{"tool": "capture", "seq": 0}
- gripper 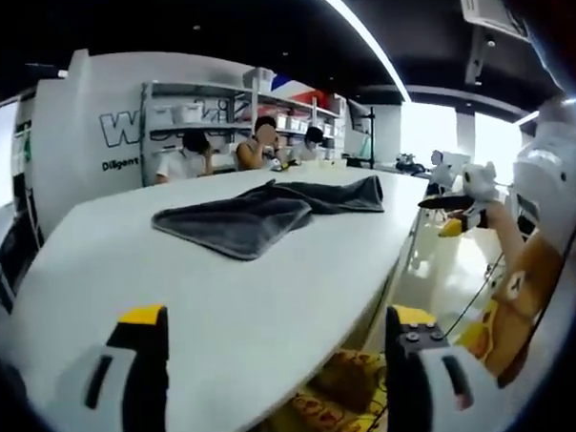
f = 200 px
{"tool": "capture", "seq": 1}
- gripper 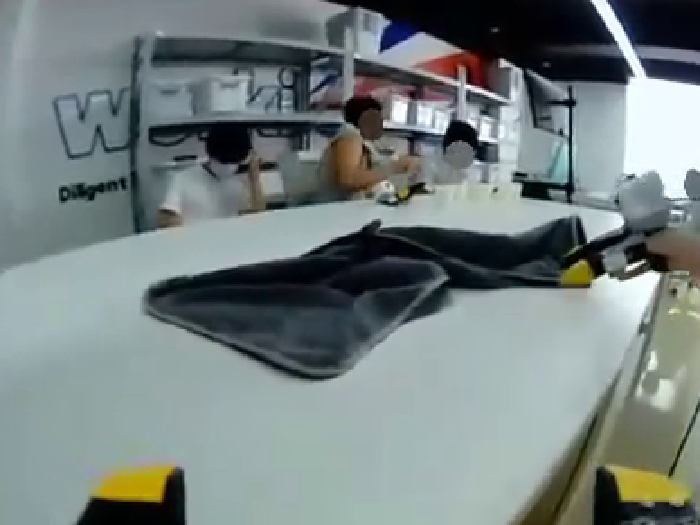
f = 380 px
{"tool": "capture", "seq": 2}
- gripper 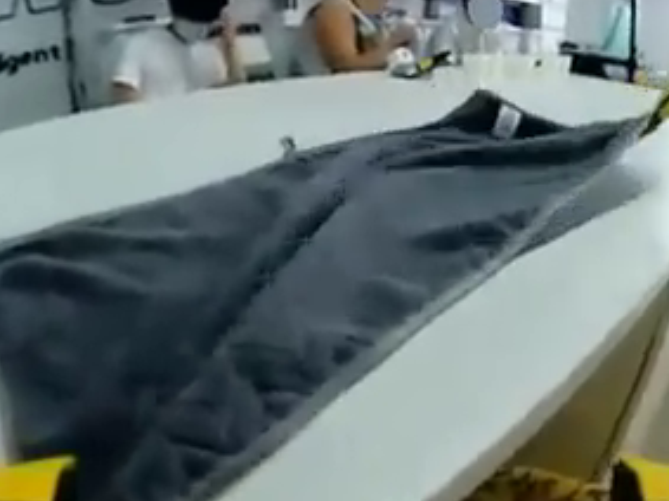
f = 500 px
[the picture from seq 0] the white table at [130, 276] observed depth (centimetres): 25
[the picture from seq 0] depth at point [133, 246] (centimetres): 34
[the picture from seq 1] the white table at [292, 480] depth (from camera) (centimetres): 20
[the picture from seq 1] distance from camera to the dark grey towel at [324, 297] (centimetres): 44
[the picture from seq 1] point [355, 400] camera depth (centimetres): 29
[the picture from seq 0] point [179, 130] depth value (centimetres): 222
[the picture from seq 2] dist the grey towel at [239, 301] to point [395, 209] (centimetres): 17
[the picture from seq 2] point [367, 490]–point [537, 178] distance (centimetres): 41
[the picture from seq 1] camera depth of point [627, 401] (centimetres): 141
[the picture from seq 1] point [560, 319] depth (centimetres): 42
